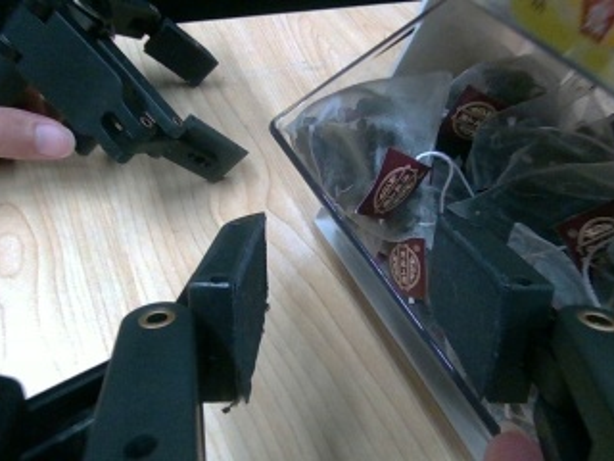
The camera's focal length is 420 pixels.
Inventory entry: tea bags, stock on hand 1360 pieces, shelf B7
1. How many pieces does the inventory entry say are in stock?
1360 pieces
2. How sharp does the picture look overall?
Slightly soft and a bit grainy
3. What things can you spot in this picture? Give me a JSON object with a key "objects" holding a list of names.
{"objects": ["clear plastic container", "tea bags", "dark red tags", "white strings", "black gripper jaws", "human fingers", "wood-grain tabletop"]}
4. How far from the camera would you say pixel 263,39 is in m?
0.324 metres.
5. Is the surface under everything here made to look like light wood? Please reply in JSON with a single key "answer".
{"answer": "yes"}
